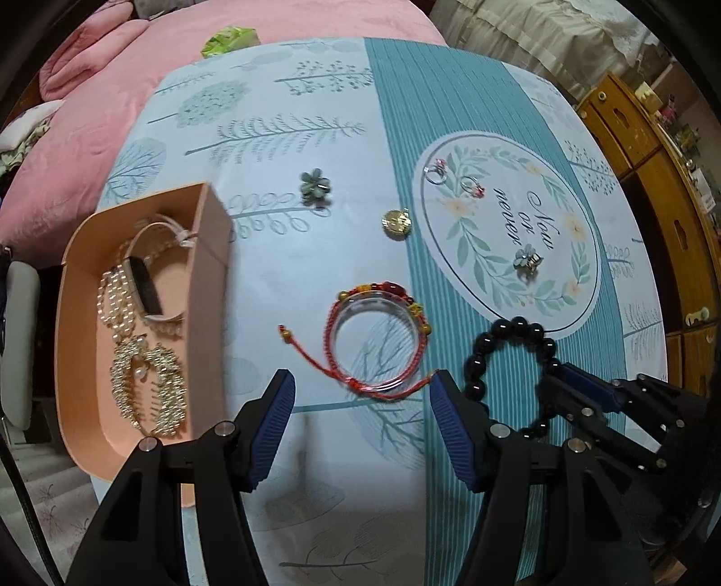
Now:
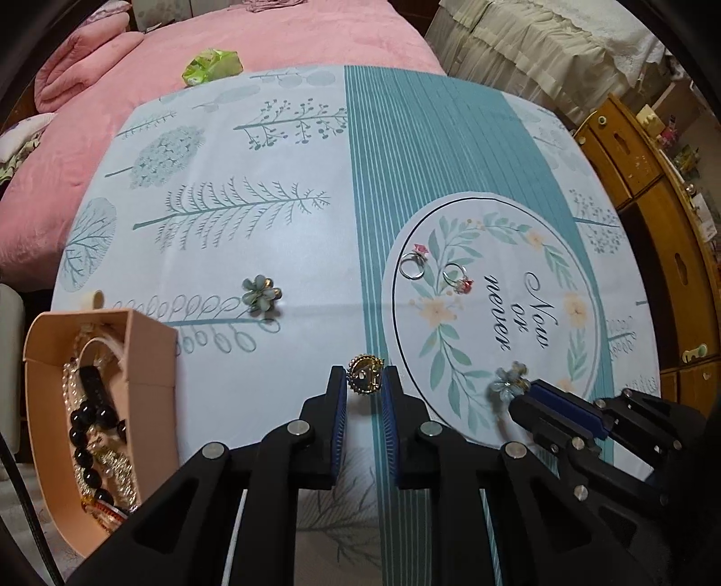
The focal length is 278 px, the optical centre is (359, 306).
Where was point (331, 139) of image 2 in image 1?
[361, 89]
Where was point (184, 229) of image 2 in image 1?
[239, 149]
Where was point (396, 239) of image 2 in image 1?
[421, 156]
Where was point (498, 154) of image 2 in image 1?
[500, 108]
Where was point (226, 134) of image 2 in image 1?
[268, 85]
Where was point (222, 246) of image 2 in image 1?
[276, 159]
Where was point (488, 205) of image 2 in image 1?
[493, 141]
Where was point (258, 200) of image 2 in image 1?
[305, 128]
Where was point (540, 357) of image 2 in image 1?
[548, 256]
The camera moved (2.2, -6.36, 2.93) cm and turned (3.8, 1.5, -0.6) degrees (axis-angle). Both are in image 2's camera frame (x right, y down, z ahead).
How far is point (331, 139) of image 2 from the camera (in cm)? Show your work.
In image 1: (361, 89)
Lens distortion: too large to triangulate
Depth ≈ 20.4 cm
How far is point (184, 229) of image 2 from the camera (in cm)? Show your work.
In image 1: (239, 149)
Lens distortion: too large to triangulate
Depth ≈ 16.7 cm
